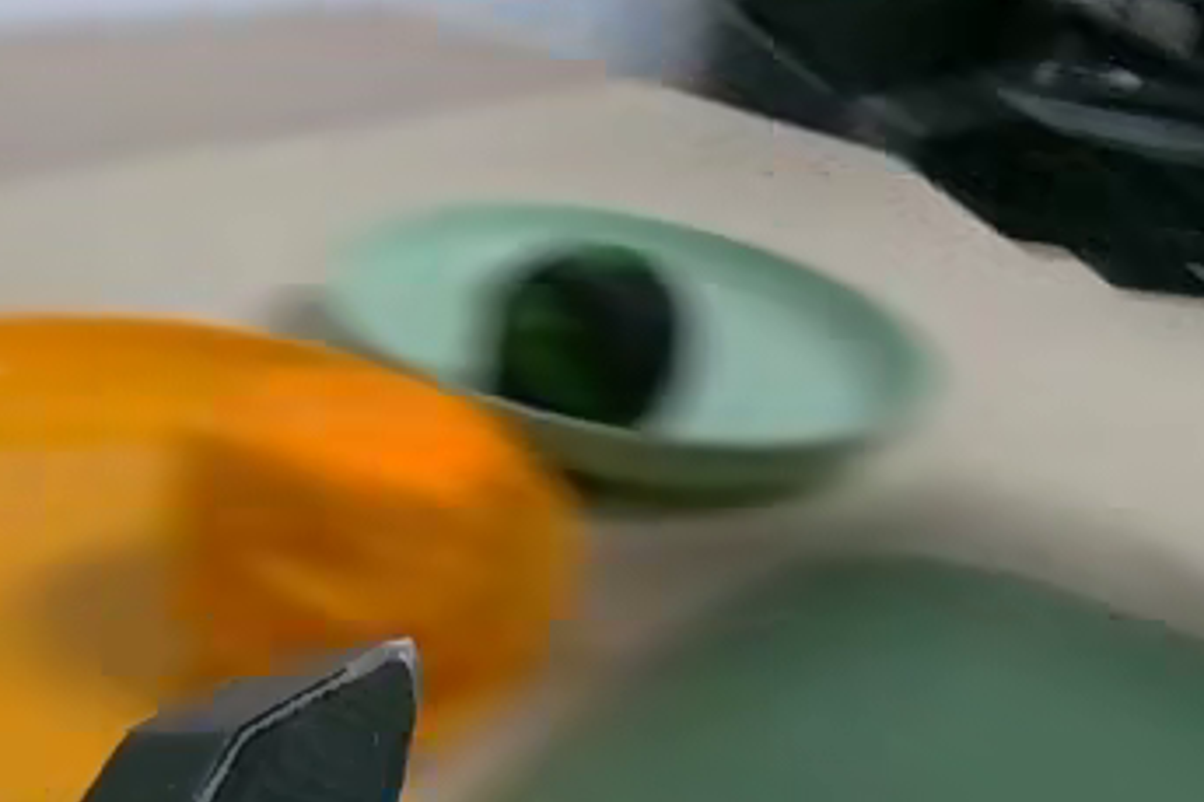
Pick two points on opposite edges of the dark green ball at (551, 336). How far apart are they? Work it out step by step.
Physical size ~ 5.4 cm
Edge pixels: (484, 336), (677, 336)
Size in pixels = 677 - 484 = 193 px
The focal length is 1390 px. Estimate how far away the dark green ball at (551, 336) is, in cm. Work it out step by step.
Depth = focal length * physical size / size in pixels = 1390 * 5.4 / 193 = 38.9 cm
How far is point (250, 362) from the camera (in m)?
0.362
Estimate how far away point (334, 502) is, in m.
0.250
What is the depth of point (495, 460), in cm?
29.1
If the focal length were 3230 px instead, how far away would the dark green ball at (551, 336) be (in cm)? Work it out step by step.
Depth = focal length * physical size / size in pixels = 3230 * 5.4 / 193 = 90.4 cm
